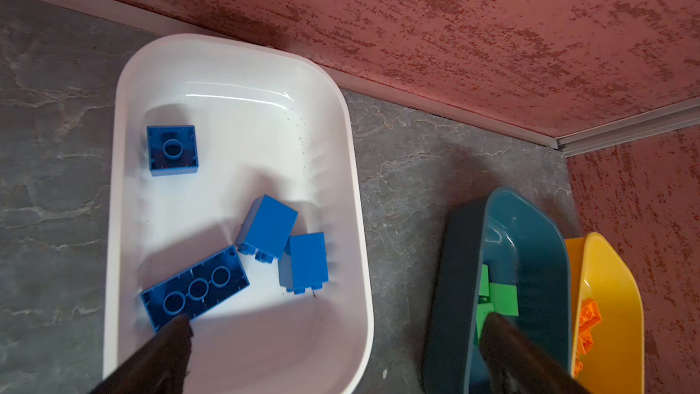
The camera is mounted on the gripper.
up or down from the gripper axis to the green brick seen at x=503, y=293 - down
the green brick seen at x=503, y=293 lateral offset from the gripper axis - right 20.4 centimetres
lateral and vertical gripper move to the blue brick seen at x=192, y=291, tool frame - left 10.0 centimetres / down 8.2 centimetres
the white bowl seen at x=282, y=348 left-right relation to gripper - left
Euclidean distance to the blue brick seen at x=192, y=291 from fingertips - 15.6 centimetres
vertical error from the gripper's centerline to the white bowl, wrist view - down 14.9 centimetres
